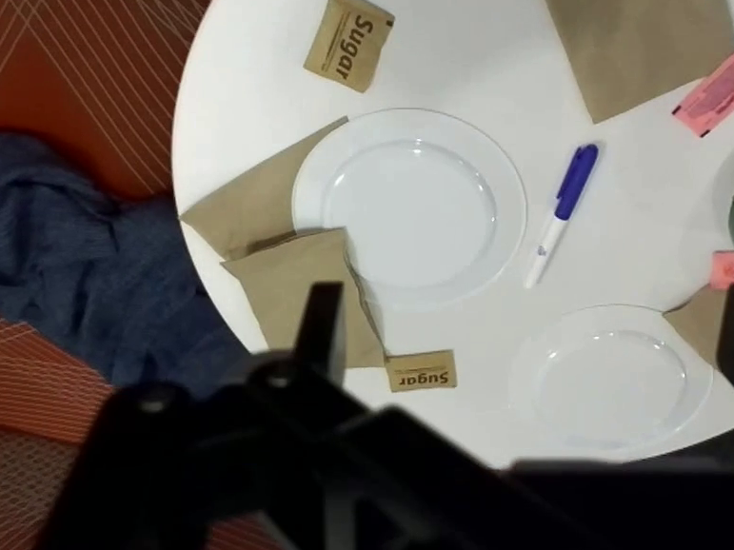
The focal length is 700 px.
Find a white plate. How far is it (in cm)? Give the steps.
Location: (408, 181)
Endpoints: (335, 130), (494, 277)
Span in pixels = √((494 - 335)² + (277 - 130)²) = 217 px
Physical span ≈ 18.4 cm
Distance from the camera = focal length × physical span / span in pixels = 700 × 18.4 / 217 = 59.4 cm
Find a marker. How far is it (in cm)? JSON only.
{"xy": [586, 154], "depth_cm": 52.2}
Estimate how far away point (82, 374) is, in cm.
109.1
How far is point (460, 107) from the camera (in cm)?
51.8
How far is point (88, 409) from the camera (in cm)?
113.3
